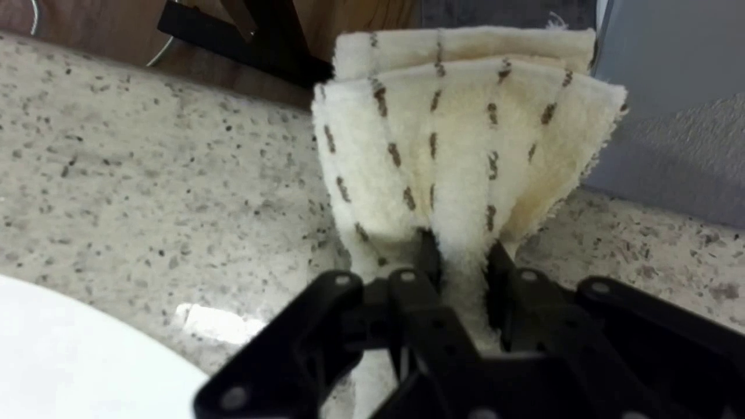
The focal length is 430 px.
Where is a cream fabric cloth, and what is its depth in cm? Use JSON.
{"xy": [462, 151], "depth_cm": 14.2}
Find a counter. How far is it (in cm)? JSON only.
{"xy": [146, 192], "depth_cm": 17.6}
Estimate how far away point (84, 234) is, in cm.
17.5
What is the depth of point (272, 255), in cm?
18.0
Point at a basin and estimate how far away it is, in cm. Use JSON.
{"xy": [70, 361], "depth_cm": 17.7}
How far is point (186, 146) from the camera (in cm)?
17.7
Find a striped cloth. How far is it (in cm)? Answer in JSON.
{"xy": [465, 128], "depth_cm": 14.1}
